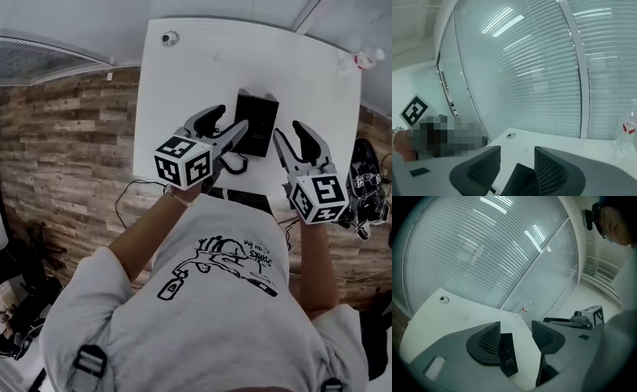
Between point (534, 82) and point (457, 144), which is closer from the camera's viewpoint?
point (457, 144)

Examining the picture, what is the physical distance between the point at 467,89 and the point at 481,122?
1.418ft

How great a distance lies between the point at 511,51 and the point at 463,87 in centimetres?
83.4

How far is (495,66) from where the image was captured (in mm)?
619

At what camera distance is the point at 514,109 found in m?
0.622

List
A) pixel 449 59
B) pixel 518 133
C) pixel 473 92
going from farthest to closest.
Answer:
pixel 449 59
pixel 473 92
pixel 518 133

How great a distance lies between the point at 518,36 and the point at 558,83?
1.151 ft

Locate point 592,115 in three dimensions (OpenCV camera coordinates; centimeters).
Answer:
(37.0, 7.7, 31.2)

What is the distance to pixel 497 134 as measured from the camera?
0.863 m

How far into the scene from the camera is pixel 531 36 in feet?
1.334

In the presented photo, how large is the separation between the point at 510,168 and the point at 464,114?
1.244 metres

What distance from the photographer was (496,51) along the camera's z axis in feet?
1.883

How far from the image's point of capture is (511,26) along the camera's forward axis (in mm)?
450

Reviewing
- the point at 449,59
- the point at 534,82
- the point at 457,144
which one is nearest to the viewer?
the point at 457,144

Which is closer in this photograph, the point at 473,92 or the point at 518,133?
the point at 518,133

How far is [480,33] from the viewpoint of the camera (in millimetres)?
611

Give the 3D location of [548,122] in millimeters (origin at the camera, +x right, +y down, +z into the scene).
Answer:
(207, 144, 484)

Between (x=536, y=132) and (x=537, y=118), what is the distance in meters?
0.111

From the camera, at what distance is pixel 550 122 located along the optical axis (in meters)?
0.478

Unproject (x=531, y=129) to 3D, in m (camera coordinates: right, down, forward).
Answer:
(0.121, 0.222, 0.576)

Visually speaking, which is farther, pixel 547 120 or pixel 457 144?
pixel 547 120

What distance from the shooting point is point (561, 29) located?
0.310 metres

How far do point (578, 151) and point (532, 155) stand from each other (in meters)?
0.222
